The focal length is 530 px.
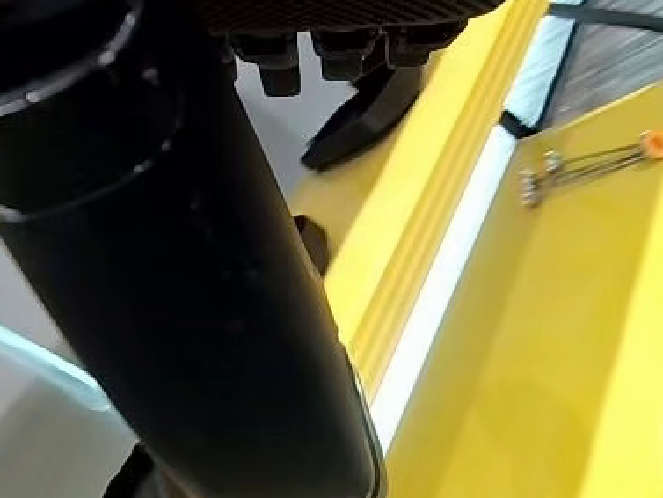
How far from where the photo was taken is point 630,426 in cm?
64.3

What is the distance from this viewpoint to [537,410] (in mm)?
747

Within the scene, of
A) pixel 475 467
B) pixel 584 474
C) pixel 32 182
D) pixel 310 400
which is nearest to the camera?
pixel 32 182

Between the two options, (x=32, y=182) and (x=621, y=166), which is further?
(x=621, y=166)

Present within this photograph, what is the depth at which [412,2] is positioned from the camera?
6.7 centimetres

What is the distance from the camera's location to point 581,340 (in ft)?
2.482

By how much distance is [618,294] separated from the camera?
75.6cm

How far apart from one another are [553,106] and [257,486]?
1.542 metres

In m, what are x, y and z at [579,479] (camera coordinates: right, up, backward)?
(0.281, -0.261, -0.652)

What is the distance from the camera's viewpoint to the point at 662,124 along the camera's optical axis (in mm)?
872

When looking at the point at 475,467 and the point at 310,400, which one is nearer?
the point at 310,400

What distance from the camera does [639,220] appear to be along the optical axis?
2.625ft

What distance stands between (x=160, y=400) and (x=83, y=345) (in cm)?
1.3

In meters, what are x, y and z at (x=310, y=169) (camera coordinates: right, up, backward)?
(-0.036, 0.132, -0.858)

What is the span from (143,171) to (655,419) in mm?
708

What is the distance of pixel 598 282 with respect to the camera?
2.599ft

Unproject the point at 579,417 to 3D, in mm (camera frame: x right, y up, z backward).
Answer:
(302, -205, -697)

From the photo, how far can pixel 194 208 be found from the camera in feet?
0.206

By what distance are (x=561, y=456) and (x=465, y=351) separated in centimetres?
25.0

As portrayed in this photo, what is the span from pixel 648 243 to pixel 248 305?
822mm

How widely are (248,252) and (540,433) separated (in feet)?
2.454

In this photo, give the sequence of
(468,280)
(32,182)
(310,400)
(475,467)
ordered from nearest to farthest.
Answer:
1. (32,182)
2. (310,400)
3. (475,467)
4. (468,280)

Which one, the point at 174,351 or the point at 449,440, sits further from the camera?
the point at 449,440
